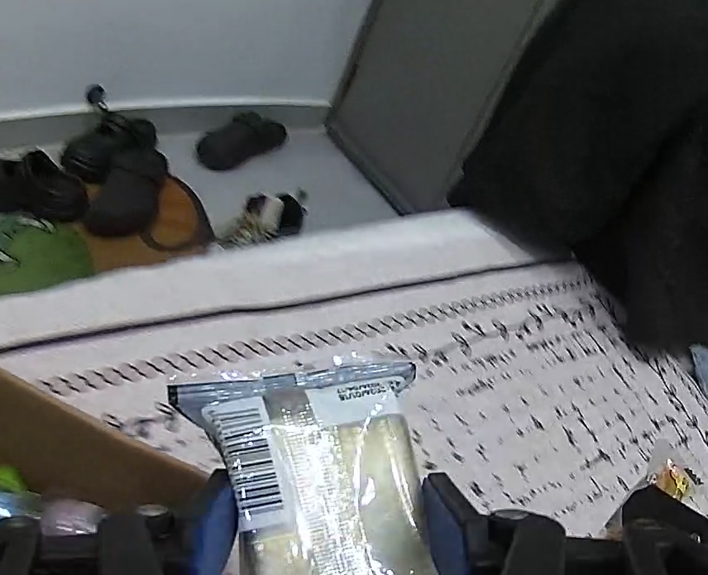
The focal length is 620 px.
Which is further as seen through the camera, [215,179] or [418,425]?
[215,179]

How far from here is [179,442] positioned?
0.314 meters

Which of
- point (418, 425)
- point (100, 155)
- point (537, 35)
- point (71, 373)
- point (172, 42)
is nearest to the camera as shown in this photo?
point (71, 373)

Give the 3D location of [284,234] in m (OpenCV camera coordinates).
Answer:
(-0.119, -0.092, 1.057)

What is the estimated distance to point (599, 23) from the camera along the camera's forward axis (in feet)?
1.649

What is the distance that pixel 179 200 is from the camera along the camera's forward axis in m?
1.170

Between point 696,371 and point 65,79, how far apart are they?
1201mm

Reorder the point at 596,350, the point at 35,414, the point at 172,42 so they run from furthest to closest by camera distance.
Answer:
1. the point at 172,42
2. the point at 596,350
3. the point at 35,414

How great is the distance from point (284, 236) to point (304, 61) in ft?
1.940

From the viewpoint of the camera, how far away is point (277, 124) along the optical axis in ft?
4.729

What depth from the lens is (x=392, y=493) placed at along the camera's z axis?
0.140m

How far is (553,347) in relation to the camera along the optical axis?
465 millimetres

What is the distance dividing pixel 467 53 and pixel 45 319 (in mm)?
1099

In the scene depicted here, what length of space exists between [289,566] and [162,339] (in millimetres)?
251

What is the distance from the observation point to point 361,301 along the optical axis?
1.428 feet

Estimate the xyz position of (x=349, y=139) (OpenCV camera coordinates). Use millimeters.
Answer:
(-10, -379, 1545)

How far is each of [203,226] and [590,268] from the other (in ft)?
2.555

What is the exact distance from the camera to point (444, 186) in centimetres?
131.1

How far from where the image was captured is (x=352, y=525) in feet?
0.441

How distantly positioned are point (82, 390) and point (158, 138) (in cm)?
111.7

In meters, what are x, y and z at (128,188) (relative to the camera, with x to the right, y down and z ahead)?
(-0.412, -0.188, 1.072)

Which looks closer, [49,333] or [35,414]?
[35,414]

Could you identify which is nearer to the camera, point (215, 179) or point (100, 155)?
point (100, 155)
